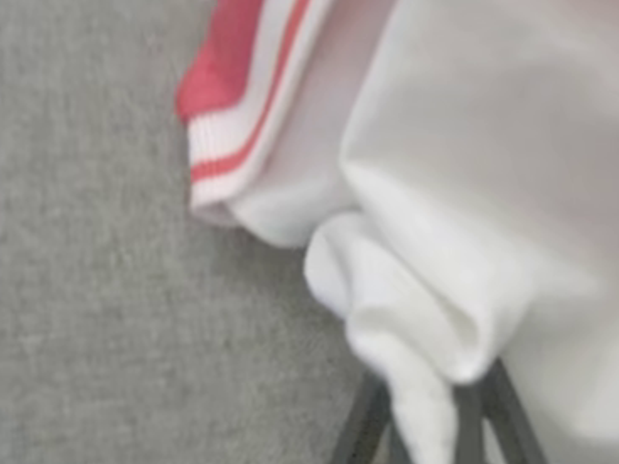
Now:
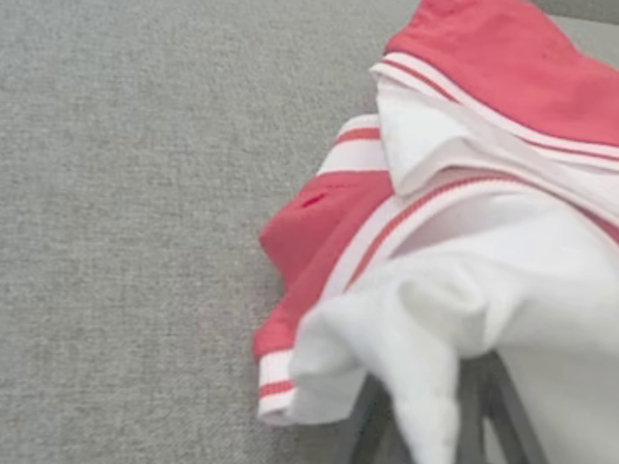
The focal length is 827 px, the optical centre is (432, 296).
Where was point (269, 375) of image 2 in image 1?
[203, 149]
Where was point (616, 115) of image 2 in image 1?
out of view
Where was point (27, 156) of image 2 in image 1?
out of view
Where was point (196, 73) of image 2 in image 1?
out of view
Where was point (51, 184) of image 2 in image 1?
out of view
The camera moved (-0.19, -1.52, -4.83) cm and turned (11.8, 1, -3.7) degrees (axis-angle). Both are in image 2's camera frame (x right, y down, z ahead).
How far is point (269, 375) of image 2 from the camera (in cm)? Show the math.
In image 1: (203, 149)
Lens distortion: small
With the camera's turn undone = (203, 149) rotated by (-11.8, -1, 3.7) degrees = (196, 306)
Shift in x = 196 − 269 = -73 px
Pixels from centre = 196 − 432 = -236 px
Depth = (focal length × move right − pixels from centre × move ahead) ÷ shift = (827 × (-0.19) − (-236) × (-4.83)) ÷ (-73) = (-157.13 − 1139.88) ÷ (-73) = -1297.01 ÷ (-73) = 17.8 cm
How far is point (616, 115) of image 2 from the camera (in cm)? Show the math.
In image 1: out of view, so can't triangulate
Estimated depth ≈ 27.2 cm
